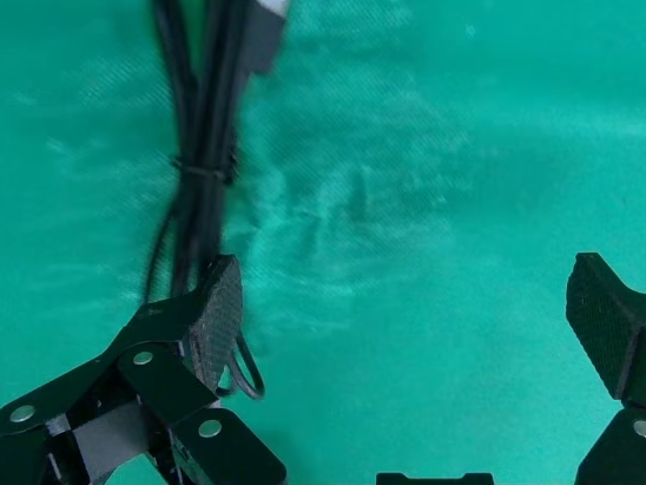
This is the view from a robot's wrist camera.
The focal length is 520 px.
more remote of the surface at (64, 174) and the surface at (197, 333): The surface at (64, 174).
deeper of the surface at (38, 35) and the surface at (334, 222): The surface at (334, 222).
spatial distance the surface at (500, 17) to the surface at (571, 0): 0.029 m.
the surface at (481, 381) depth estimate: 0.215 m.
lens-to-surface at (571, 0) distance: 0.177 m.
the surface at (500, 17) z distance from camera: 0.175 m.
direct distance the surface at (334, 222)–the surface at (64, 174): 0.086 m.
straight-line distance the surface at (38, 35) to the surface at (197, 333): 0.103 m.
